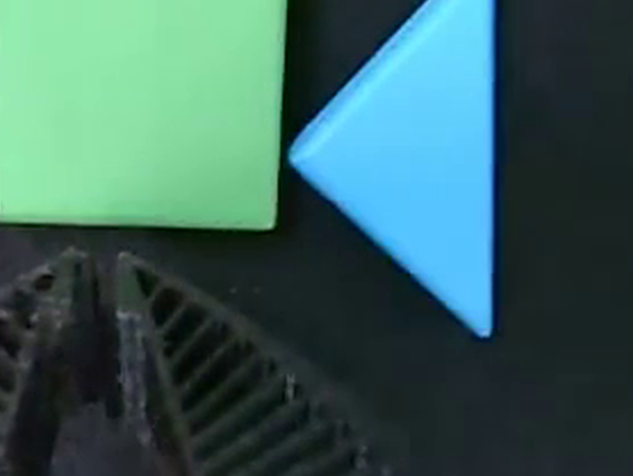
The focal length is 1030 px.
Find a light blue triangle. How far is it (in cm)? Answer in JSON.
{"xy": [401, 146], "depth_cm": 13.0}
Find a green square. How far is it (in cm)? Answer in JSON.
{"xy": [133, 44], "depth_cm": 12.8}
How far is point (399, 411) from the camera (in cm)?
14.5
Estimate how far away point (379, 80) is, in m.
0.129
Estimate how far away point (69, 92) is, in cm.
12.9
